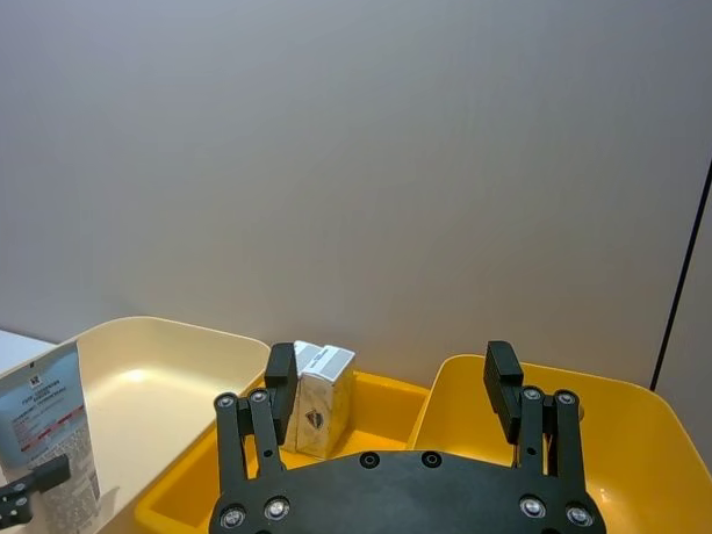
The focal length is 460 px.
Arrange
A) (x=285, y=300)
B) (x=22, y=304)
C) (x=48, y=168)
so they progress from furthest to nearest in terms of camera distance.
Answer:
(x=22, y=304) > (x=48, y=168) > (x=285, y=300)

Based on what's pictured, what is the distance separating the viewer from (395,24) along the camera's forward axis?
15.70 inches

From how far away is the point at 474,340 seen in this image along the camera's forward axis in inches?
18.26

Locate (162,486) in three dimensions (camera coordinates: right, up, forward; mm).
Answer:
(-148, -168, 347)

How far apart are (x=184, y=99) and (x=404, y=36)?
249 millimetres

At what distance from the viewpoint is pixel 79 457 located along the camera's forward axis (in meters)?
0.348

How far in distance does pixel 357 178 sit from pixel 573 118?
0.200 metres

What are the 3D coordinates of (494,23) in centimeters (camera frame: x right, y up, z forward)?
(11.4, 20.1, 37.1)

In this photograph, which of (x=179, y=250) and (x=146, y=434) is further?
(x=179, y=250)

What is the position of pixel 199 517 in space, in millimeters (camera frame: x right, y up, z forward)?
(-133, -213, 388)

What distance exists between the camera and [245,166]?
49.4 cm

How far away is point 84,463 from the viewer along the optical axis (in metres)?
0.352

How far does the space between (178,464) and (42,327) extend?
0.477m

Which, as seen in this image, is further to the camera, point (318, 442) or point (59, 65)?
point (59, 65)

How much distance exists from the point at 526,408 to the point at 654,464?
350mm

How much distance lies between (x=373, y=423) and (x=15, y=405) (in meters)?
0.331

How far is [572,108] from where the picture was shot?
1.215ft

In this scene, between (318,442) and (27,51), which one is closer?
(318,442)

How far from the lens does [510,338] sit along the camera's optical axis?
45.0 cm

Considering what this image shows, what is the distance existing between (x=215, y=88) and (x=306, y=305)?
252mm

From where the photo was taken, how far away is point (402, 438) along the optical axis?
501 millimetres

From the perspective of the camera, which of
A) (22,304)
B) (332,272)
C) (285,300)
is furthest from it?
(22,304)

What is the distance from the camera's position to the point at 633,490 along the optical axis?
1.374 feet
